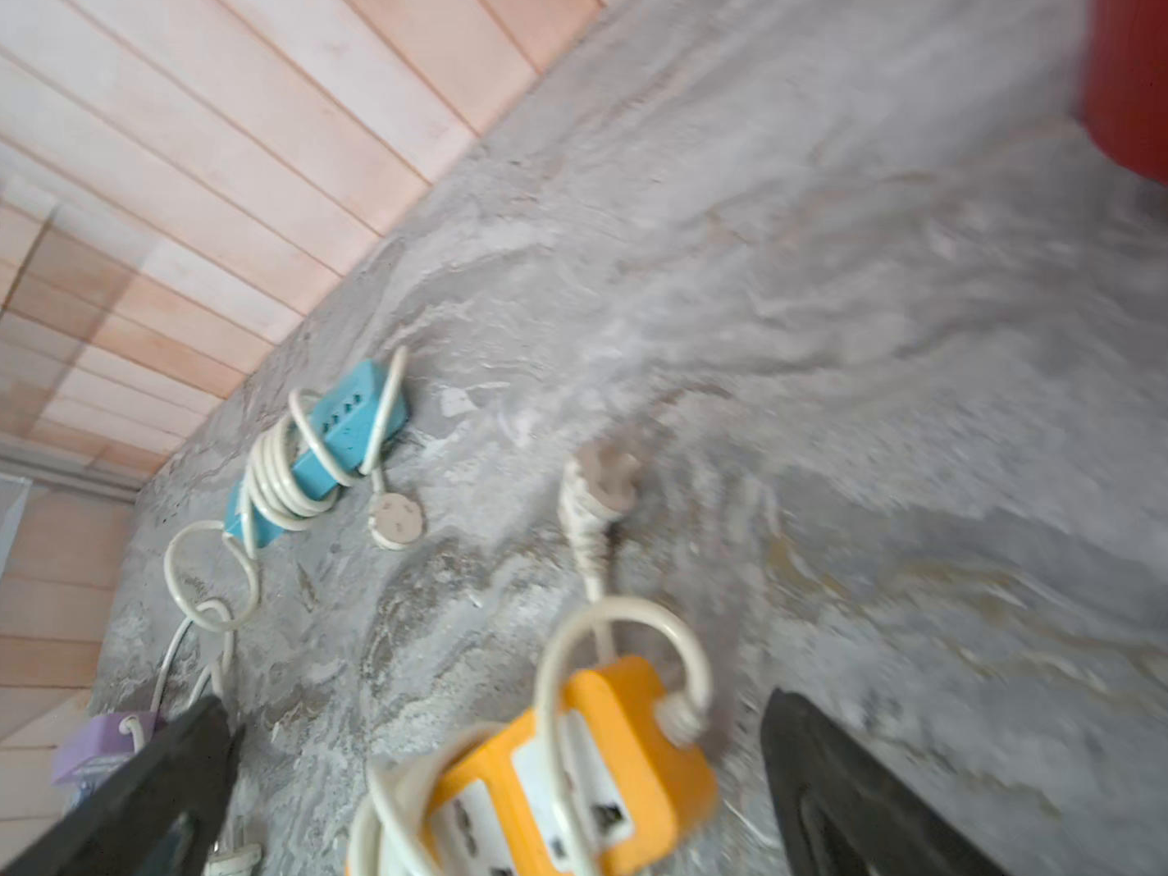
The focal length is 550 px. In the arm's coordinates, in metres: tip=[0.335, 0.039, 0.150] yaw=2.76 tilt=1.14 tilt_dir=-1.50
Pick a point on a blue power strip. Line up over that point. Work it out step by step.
Blue power strip: at (342, 415)
Where the gripper would land: (800, 729)
Gap right in the image ≈ -0.243 m
Gap up in the image ≈ 0.177 m
Image right, in the arm's axes = (cos(yaw), sin(yaw)) = (cos(2.76), sin(2.76)) = (-0.928, 0.372)
Image up, in the arm's axes = (-sin(yaw), cos(yaw)) = (-0.372, -0.928)
Move = gap right × image right + gap up × image up = -0.243 × (-0.928, 0.372) + 0.177 × (-0.372, -0.928) = (0.160, -0.255) m
New position = tip + move = (0.335, 0.039) + (0.160, -0.255) = (0.495, -0.216) m
Length of the move = √(0.160² + (-0.255)²) = 0.301 m
Lined up before the move (within 0.02 m)? 0.301 ≥ 0.02, so no
